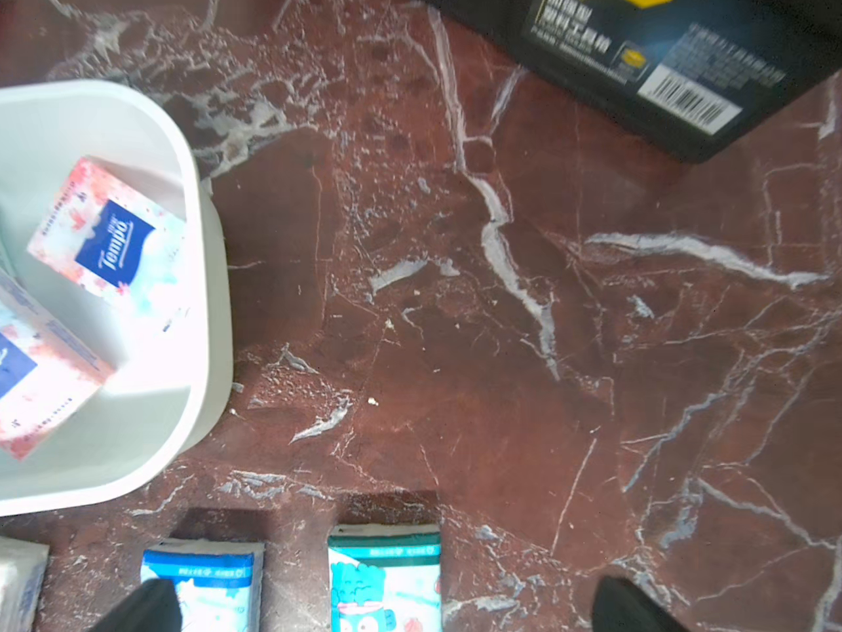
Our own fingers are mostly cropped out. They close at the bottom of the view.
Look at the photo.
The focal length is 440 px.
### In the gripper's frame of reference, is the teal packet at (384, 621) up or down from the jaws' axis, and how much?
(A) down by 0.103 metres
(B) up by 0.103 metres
(A) down by 0.103 metres

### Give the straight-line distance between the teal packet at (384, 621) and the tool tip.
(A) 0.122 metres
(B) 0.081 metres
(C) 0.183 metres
(A) 0.122 metres

